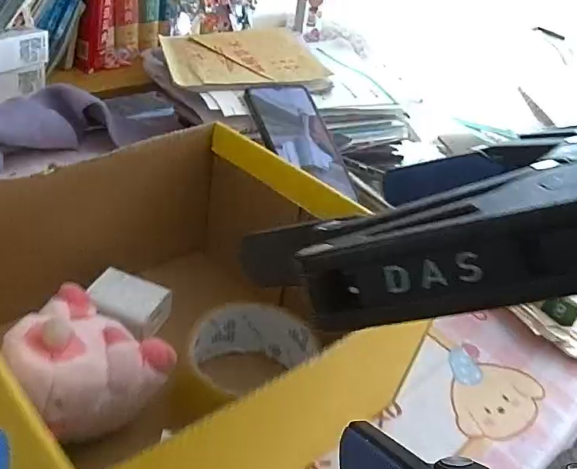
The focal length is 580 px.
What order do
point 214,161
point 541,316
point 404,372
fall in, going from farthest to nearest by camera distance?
point 541,316, point 214,161, point 404,372

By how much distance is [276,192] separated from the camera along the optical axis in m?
0.407

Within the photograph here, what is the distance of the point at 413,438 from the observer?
14.41 inches

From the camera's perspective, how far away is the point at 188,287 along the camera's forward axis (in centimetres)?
44.7

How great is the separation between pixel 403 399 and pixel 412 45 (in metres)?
1.076

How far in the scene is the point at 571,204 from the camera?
0.101 meters

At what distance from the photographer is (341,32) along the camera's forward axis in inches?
44.46

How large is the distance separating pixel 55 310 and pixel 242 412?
5.18 inches

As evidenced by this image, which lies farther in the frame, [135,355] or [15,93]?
[15,93]

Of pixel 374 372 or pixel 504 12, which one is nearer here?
pixel 374 372

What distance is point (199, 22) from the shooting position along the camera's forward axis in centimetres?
74.0

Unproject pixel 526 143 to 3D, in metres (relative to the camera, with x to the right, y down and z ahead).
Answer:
(0.089, -0.035, 0.201)

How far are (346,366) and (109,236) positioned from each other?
21.6 cm

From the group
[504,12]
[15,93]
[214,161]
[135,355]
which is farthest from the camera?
[504,12]

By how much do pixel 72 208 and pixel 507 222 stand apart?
1.059ft

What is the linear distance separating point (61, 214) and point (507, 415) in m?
0.355

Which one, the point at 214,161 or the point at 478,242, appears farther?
the point at 214,161

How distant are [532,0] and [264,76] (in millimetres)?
1782

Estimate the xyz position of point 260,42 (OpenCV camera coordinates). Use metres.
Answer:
(-0.028, -0.239, 0.692)

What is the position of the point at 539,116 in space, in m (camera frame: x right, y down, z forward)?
(0.762, -0.361, 1.599)

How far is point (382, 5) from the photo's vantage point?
55.50 inches

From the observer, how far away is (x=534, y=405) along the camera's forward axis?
1.363 feet

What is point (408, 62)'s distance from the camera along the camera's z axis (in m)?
1.212
